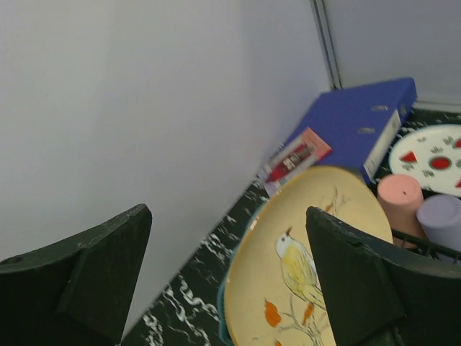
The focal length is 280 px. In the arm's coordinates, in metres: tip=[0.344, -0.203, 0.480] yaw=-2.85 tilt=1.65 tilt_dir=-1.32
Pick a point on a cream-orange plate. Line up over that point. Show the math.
Cream-orange plate: at (274, 304)
Going straight down, the gripper lands at: (312, 320)
Gap right in the picture ~ -0.023 m
Gap up in the picture ~ 0.004 m
Picture right, in the arm's axes = (cos(yaw), sin(yaw)) = (cos(-2.85), sin(-2.85)) = (-0.958, -0.287)
Picture up, in the arm's axes = (-sin(yaw), cos(yaw)) = (0.287, -0.958)
Move = gap right * picture right + gap up * picture up = -0.023 * (-0.958, -0.287) + 0.004 * (0.287, -0.958) = (0.023, 0.003) m
Goal = tip + move = (0.344, -0.203) + (0.023, 0.003) = (0.367, -0.200) m
Distance to move = sqrt(0.023**2 + 0.003**2) = 0.023 m
Already lined up (within 0.02 m)? 0.023 >= 0.02, so no
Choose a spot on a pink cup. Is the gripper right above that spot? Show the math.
Pink cup: at (400, 198)
Going straight down, the gripper lands at: (312, 320)
Gap right in the picture ~ 0.149 m
Gap up in the picture ~ 0.197 m
Picture right, in the arm's axes = (cos(yaw), sin(yaw)) = (cos(-2.85), sin(-2.85)) = (-0.958, -0.287)
Picture up, in the arm's axes = (-sin(yaw), cos(yaw)) = (0.287, -0.958)
Move = gap right * picture right + gap up * picture up = 0.149 * (-0.958, -0.287) + 0.197 * (0.287, -0.958) = (-0.086, -0.231) m
Goal = tip + move = (0.344, -0.203) + (-0.086, -0.231) = (0.258, -0.434) m
Distance to move = sqrt((-0.086)**2 + (-0.231)**2) = 0.246 m
Lined up (within 0.02 m)? 0.246 >= 0.02, so no
